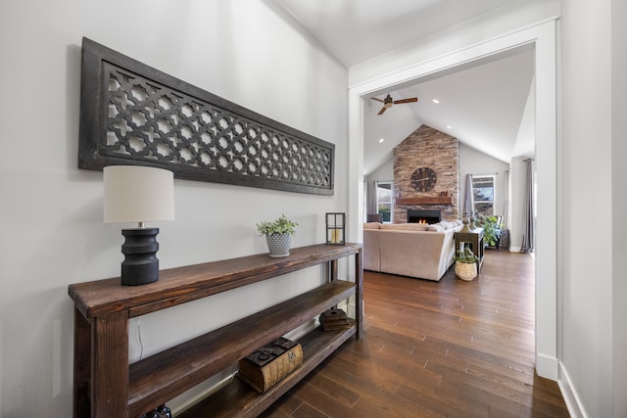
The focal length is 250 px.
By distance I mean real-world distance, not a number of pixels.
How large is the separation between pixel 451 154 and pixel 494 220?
2620 millimetres

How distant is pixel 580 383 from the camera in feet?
4.34

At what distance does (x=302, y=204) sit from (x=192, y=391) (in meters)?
1.43

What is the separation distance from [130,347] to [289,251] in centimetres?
100

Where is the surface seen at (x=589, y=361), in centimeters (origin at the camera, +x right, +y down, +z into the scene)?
(133, 74, 121)

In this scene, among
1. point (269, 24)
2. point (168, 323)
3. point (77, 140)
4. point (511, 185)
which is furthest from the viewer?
point (511, 185)

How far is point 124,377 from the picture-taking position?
86 cm

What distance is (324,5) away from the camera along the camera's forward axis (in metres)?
1.93

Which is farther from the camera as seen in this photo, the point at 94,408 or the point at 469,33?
the point at 469,33

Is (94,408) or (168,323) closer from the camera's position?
(94,408)

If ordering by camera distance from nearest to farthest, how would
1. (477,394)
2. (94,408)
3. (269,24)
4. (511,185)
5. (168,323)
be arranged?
(94,408)
(168,323)
(477,394)
(269,24)
(511,185)

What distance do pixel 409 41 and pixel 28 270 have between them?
2965mm

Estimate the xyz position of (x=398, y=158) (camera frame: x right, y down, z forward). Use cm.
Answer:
(293, -176, 867)

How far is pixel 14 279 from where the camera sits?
0.91 meters

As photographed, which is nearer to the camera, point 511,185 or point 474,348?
point 474,348

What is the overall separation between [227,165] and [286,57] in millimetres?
1127

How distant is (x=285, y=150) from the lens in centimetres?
198

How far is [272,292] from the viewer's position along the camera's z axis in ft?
6.21

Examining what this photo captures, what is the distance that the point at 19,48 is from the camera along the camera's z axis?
933 millimetres

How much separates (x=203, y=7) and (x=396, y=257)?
3899 millimetres

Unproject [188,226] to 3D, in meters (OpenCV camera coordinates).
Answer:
(-0.69, 0.10, 1.39)

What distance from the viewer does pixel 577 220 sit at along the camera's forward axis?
138 cm

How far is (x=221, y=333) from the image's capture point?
4.71 ft
